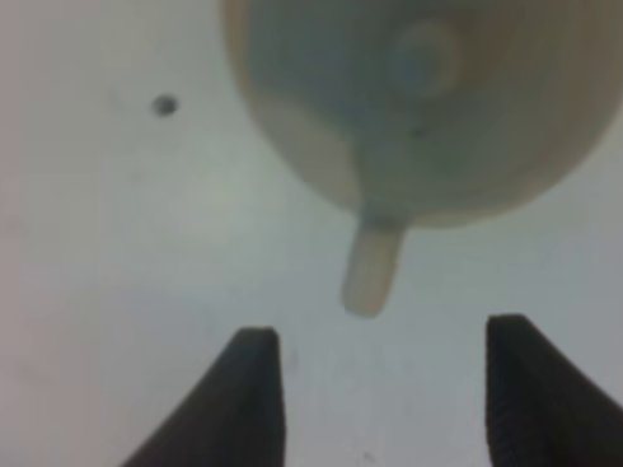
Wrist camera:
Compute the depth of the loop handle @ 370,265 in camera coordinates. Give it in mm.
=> The depth is 235 millimetres.
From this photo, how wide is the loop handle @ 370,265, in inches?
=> Something like 0.5 inches.
